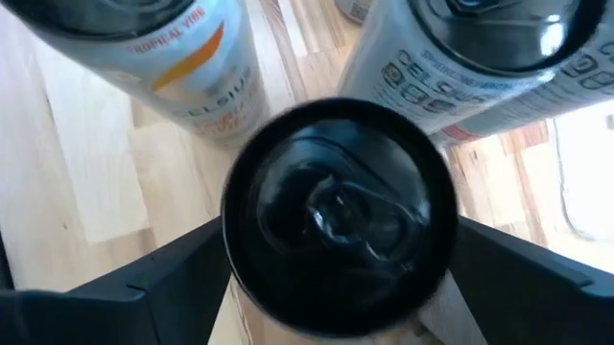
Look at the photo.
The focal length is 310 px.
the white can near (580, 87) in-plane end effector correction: 9.1 cm right, then 4.5 cm up.
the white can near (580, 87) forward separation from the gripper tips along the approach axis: 2.5 cm.
